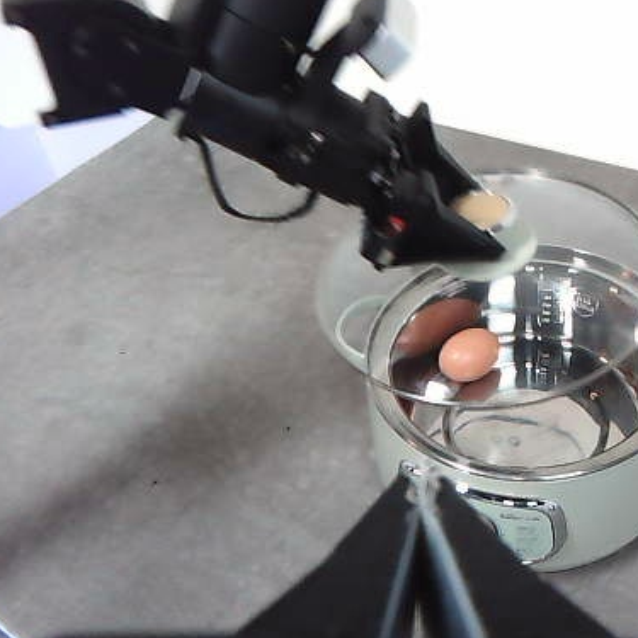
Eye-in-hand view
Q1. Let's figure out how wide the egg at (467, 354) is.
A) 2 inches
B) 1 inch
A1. A

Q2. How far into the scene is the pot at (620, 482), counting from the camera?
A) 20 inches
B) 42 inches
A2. A

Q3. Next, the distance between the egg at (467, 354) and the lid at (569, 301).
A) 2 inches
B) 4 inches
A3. B

